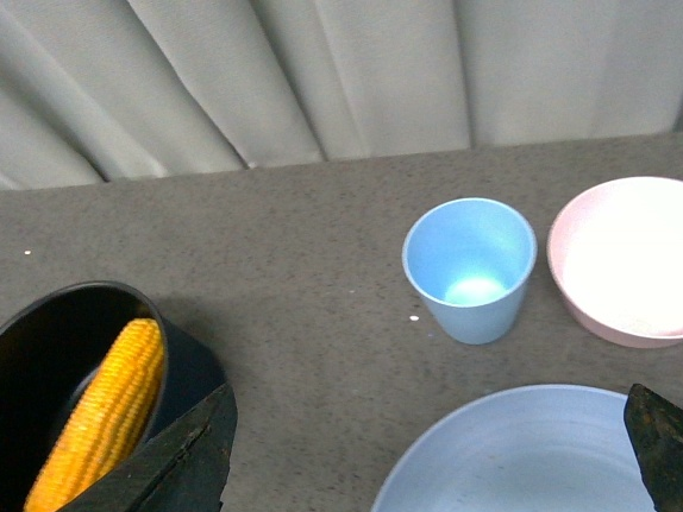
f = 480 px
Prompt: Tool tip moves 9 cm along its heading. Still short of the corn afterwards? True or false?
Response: True

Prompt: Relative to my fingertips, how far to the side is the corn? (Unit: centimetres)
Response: Left by 19.8 cm

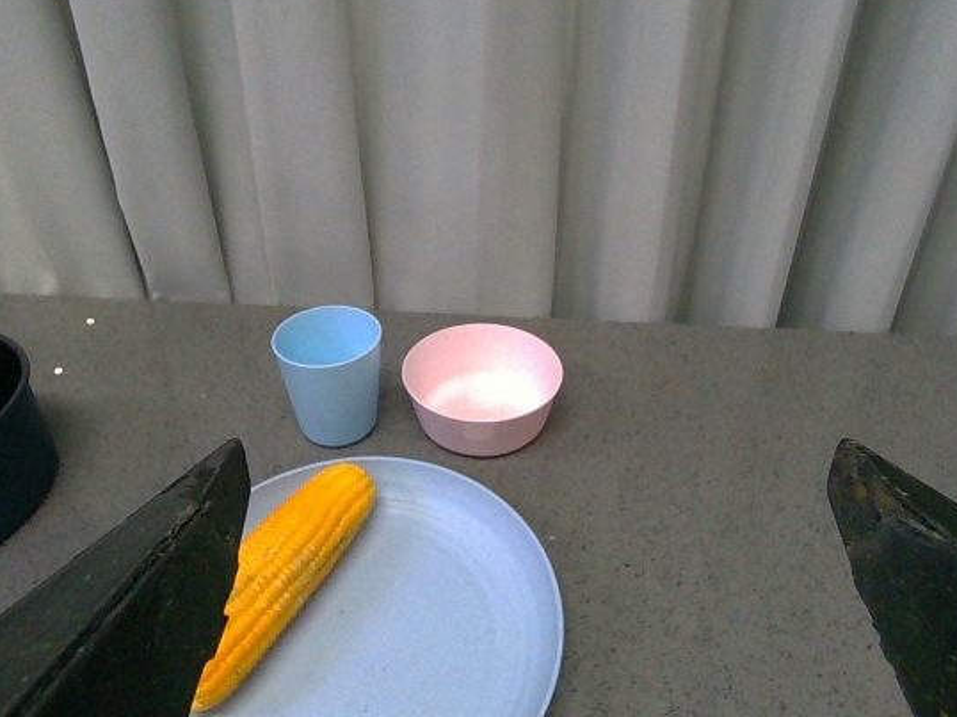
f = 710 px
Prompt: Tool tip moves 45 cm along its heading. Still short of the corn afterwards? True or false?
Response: False

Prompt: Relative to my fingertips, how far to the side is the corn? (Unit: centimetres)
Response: Left by 10.7 cm

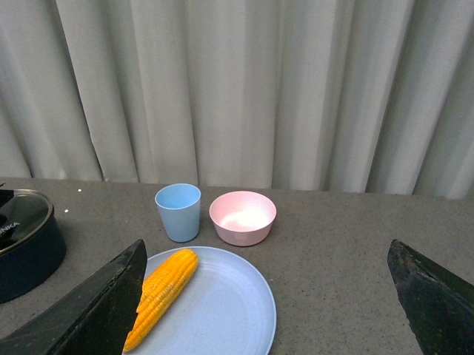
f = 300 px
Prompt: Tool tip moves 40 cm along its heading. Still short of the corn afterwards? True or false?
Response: False

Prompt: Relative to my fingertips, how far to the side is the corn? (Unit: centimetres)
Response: Left by 10.5 cm

